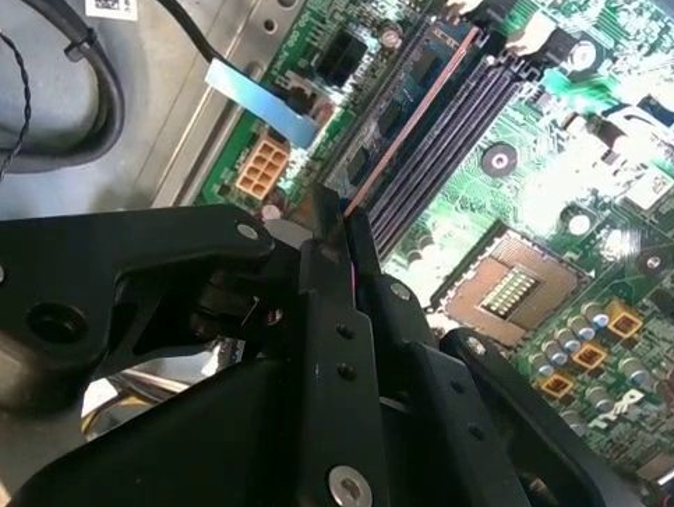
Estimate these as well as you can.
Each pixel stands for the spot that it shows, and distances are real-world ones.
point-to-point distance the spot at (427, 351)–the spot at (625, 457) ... 21 centimetres
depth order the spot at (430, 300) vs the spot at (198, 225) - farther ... The spot at (430, 300)
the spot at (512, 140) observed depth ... 18 centimetres
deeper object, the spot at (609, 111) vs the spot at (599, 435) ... The spot at (599, 435)
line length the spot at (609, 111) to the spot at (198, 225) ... 13 centimetres
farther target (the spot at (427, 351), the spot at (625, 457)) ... The spot at (625, 457)
